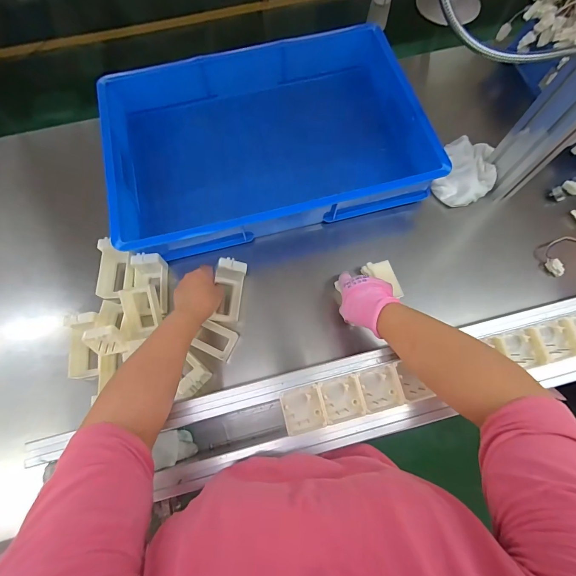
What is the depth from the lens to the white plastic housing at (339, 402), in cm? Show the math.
Opposite edges: (336, 377), (347, 420)
True size across the view ≈ 5.6 cm
Apparent size = √((347 - 336)² + (420 - 377)²) = 44 px
Focal length ≈ 320 px
Distance = focal length × true size / apparent size = 320 × 5.6 / 44 = 40.7 cm
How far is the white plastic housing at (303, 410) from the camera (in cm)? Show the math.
Opposite edges: (297, 387), (308, 432)
True size across the view ≈ 5.7 cm
Apparent size = √((308 - 297)² + (432 - 387)²) = 46 px
Distance = focal length × true size / apparent size = 320 × 5.7 / 46 = 39.7 cm
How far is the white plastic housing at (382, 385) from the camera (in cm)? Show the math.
Opposite edges: (376, 367), (387, 409)
True size across the view ≈ 5.6 cm
Apparent size = √((387 - 376)² + (409 - 367)²) = 43 px
Distance = focal length × true size / apparent size = 320 × 5.6 / 43 = 41.7 cm
